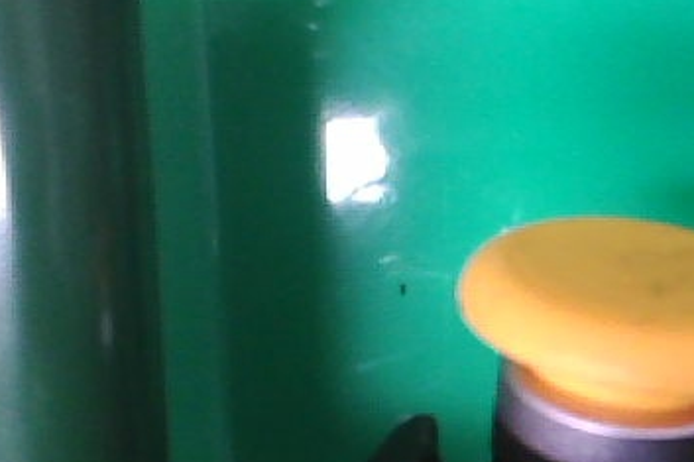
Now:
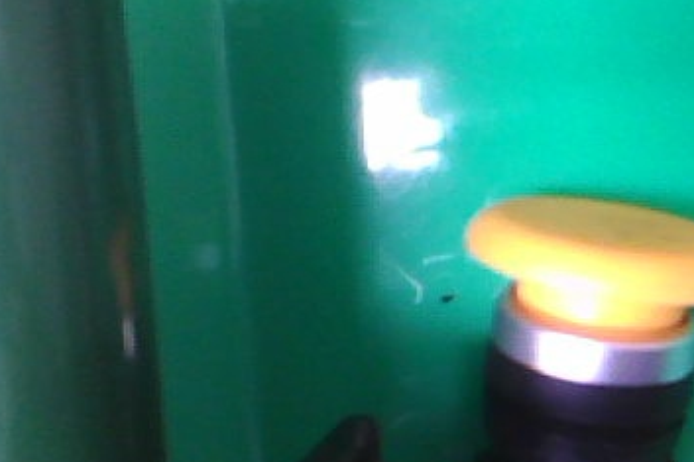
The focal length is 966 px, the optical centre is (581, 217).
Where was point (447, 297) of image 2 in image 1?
[402, 288]
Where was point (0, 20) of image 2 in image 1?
[47, 45]
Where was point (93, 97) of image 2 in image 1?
[116, 109]
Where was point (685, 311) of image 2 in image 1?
moved
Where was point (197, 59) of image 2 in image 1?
[182, 82]
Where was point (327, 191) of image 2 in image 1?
[296, 201]
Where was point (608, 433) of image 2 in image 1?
moved
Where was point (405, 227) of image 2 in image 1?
[366, 233]
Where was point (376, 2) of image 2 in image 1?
[343, 35]
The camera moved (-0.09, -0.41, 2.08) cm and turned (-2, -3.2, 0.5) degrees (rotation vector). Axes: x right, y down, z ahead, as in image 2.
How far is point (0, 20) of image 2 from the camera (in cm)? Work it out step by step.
Same point in image 1: (47, 45)
Lens distortion: too large to triangulate
Depth by eye ≈ 8.0 cm
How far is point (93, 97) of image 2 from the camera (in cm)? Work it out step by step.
Same point in image 1: (116, 109)
Lens distortion: small
With the camera's turn undone = (116, 109) rotated by (2, 3.2, -0.5) degrees = (178, 82)
Parallax in x = 178 - 93 = 85 px
Pixels from centre = 178 - 581 = -403 px
Depth = (focal length · move right - pixels from centre · move ahead) / parallax = (966 · (-0.09) - (-403) · 2.08) / 85 = (-86.94 - (-838.24)) / 85 = 751.3 / 85 = 8.8 cm
